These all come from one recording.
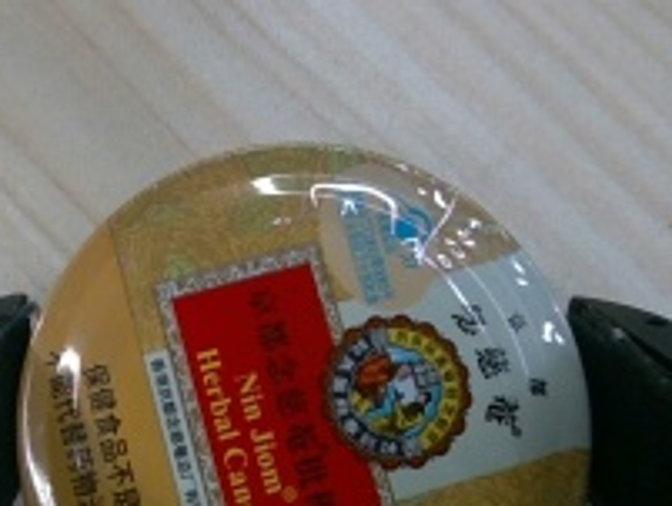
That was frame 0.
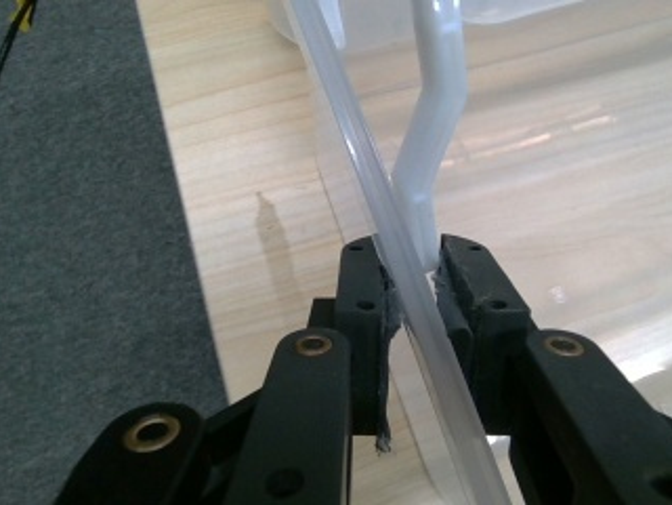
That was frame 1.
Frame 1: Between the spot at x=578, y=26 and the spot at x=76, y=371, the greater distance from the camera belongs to the spot at x=76, y=371.
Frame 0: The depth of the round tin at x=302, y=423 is 7.8 cm.
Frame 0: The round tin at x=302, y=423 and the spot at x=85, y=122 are 6.5 cm apart.
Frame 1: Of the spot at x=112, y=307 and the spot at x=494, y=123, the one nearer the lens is the spot at x=494, y=123.
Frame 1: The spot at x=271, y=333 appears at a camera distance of 17.5 cm.
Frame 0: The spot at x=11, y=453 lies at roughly 7.9 cm from the camera.
